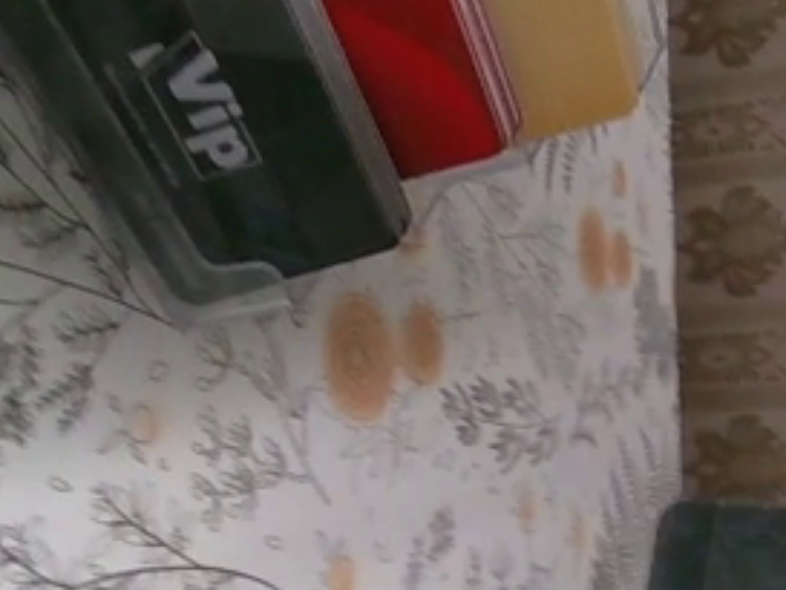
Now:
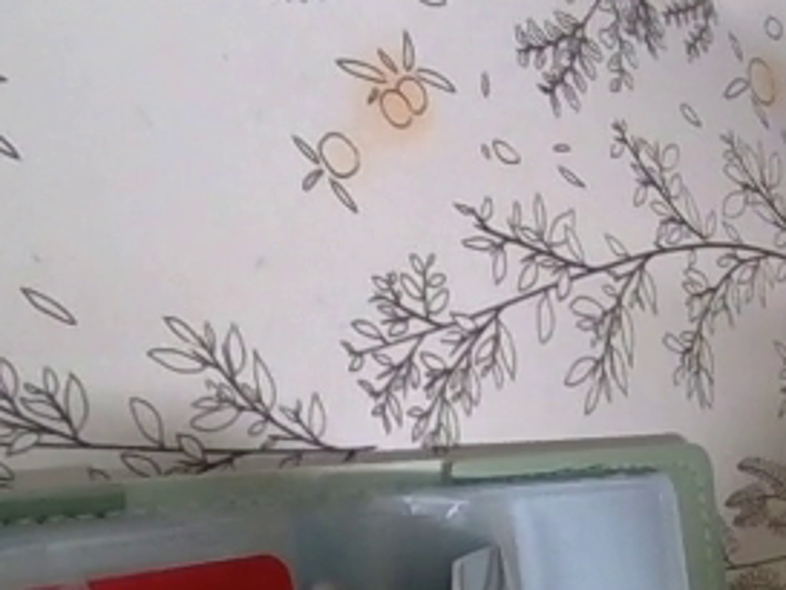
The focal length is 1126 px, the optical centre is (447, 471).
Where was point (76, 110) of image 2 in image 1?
out of view
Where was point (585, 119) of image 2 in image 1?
out of view
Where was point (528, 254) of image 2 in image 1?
out of view
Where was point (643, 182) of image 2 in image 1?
[3, 563]
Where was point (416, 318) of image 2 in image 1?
out of view
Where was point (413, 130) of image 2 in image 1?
out of view
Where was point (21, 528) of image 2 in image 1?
out of view
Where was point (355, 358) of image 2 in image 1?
out of view
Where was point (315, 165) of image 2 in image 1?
out of view
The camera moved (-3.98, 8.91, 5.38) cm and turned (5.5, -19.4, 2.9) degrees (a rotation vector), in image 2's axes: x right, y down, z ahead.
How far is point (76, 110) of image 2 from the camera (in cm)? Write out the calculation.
Match in image 1: out of view, so can't triangulate
Depth ~ 11.4 cm
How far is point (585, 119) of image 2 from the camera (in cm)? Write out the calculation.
Match in image 1: out of view, so can't triangulate
Depth ~ 17.2 cm
